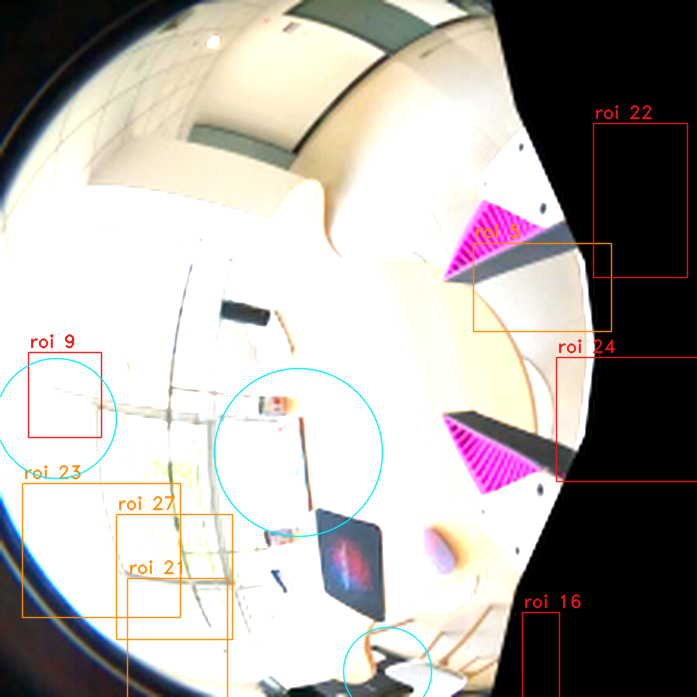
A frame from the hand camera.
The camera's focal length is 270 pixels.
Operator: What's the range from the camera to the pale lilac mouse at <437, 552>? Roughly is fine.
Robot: 31 cm
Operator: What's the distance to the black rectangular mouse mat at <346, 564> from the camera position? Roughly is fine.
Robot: 48 cm
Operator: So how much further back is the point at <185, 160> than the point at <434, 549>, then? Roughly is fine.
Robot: 141 cm
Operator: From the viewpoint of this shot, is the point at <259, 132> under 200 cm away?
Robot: no
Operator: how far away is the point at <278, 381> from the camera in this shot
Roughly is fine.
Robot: 90 cm
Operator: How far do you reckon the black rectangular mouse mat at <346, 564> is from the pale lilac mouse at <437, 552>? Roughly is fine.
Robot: 30 cm
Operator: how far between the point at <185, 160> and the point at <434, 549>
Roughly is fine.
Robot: 301 cm
